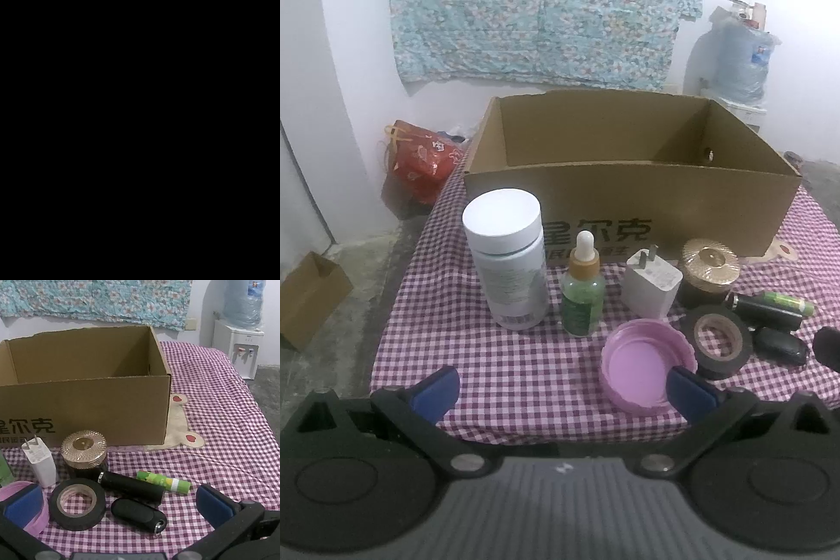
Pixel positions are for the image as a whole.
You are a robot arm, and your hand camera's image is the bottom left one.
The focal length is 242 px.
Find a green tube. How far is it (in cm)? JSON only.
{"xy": [162, 482], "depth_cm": 29.3}
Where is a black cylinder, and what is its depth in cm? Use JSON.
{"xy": [132, 488], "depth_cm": 28.4}
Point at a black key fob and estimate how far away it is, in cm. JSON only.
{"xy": [138, 515], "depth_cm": 26.2}
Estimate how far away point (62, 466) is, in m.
0.336
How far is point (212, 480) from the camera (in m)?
0.305
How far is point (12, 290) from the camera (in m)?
1.234
